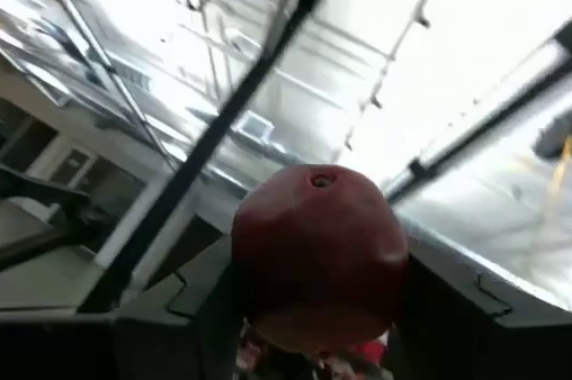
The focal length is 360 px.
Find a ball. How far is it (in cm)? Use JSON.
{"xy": [321, 255], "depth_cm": 7.6}
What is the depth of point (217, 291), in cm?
7.0
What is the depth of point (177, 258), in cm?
495.8
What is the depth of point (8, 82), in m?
5.269
